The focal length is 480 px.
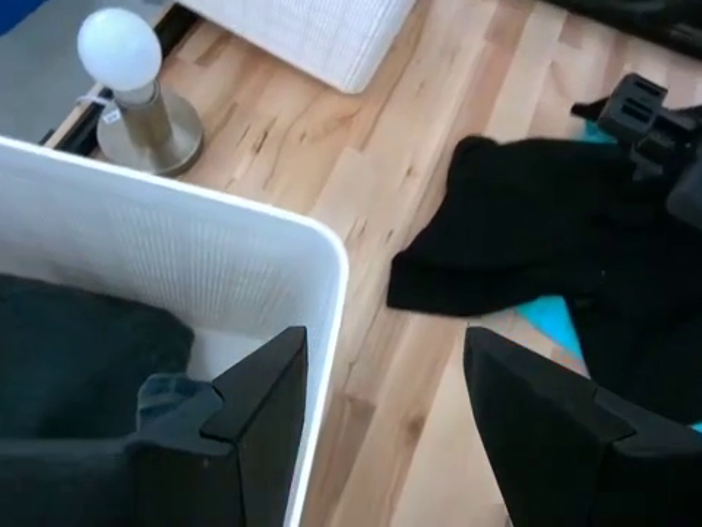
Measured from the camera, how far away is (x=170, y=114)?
46.6 centimetres

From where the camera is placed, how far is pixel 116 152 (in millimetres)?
461

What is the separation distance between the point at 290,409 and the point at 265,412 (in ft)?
0.053

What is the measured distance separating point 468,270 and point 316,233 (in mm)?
240

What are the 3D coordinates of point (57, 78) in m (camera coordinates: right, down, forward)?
(-0.934, -0.590, 1.490)

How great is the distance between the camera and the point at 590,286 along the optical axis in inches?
17.76

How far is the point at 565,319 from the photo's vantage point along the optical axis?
0.450m

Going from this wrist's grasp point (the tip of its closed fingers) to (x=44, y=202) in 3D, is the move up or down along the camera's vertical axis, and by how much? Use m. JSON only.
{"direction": "up", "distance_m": 0.053}

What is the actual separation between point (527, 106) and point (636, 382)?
32.0cm

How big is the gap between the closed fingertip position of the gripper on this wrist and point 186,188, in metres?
0.152

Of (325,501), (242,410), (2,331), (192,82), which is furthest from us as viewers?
(192,82)

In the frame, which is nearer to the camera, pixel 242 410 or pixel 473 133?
pixel 242 410

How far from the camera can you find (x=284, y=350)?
8.8 centimetres

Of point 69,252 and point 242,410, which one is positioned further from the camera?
point 69,252

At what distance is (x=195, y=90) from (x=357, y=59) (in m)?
0.185

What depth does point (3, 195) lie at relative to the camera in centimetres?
24.9

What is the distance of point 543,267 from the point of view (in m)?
0.441

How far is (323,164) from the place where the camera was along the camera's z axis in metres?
0.496

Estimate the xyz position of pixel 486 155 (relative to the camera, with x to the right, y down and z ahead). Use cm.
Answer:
(13.9, -11.0, 48.8)

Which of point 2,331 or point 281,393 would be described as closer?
point 281,393

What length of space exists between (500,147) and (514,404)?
45.3 centimetres

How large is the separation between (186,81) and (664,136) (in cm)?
46.1

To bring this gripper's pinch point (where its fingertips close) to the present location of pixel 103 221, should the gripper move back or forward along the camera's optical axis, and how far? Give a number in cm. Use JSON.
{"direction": "forward", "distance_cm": 15.0}

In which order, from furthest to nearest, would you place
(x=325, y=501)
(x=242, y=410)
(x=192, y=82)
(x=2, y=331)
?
(x=192, y=82), (x=325, y=501), (x=2, y=331), (x=242, y=410)

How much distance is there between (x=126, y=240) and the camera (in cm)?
27.5

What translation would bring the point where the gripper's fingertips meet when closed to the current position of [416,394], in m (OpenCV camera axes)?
(0.048, 0.095, 0.307)

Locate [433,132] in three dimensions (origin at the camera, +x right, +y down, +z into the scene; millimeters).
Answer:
(91, -144, 523)
